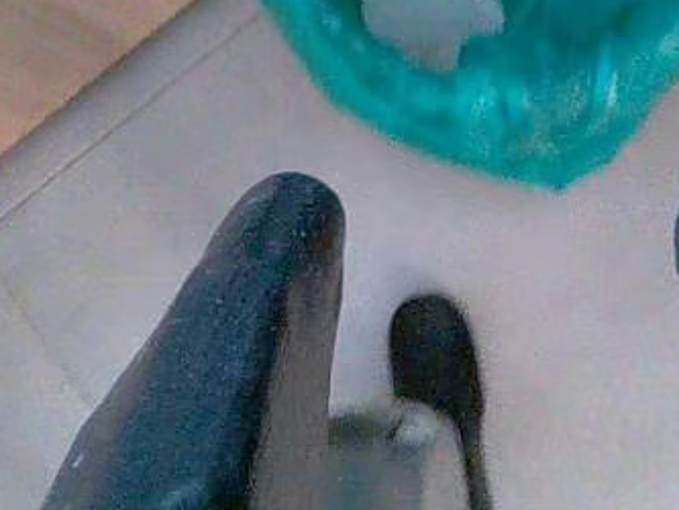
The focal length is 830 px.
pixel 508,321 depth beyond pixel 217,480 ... 24 in
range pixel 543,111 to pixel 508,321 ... 10 in
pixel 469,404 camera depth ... 25 in
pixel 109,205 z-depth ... 28 in
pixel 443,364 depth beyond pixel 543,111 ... 6 in
